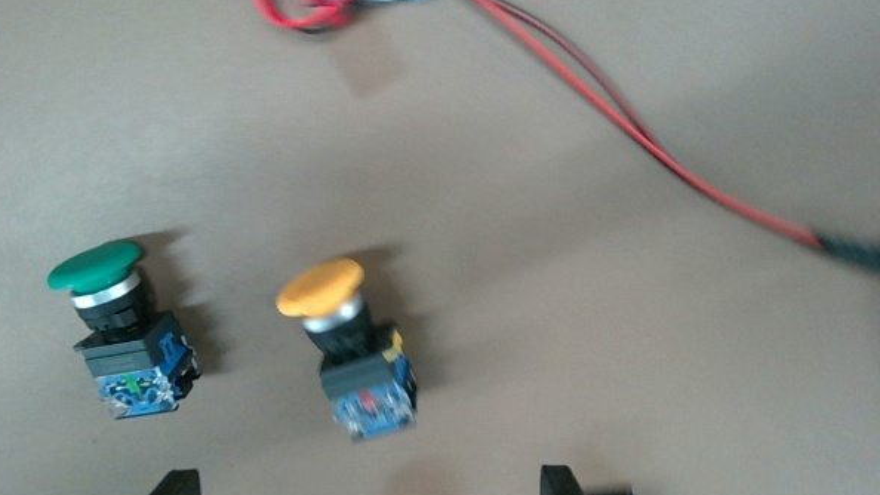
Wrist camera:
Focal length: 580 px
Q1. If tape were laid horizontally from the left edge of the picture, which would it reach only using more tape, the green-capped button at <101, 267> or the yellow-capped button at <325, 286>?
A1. the yellow-capped button

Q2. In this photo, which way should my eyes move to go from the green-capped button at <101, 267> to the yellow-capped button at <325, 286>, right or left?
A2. right

